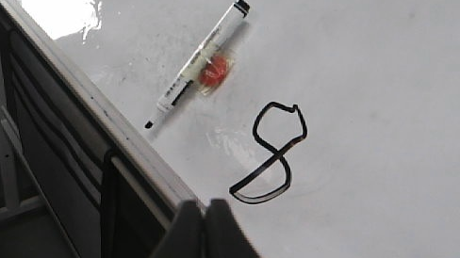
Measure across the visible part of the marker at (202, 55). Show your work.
True size ≈ 14.2 cm
Edge pixels: (145, 127), (245, 2)
Size in pixels = √((245 - 145)² + (127 - 2)²) = 160 px
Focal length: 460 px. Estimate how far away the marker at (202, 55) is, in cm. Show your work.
Distance from the camera = focal length × true size / size in pixels = 460 × 14.2 / 160 = 40.8 cm
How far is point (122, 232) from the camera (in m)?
0.653
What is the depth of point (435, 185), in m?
0.280
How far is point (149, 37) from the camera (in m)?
0.475
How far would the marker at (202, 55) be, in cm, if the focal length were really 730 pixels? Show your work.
Distance from the camera = focal length × true size / size in pixels = 730 × 14.2 / 160 = 64.8 cm
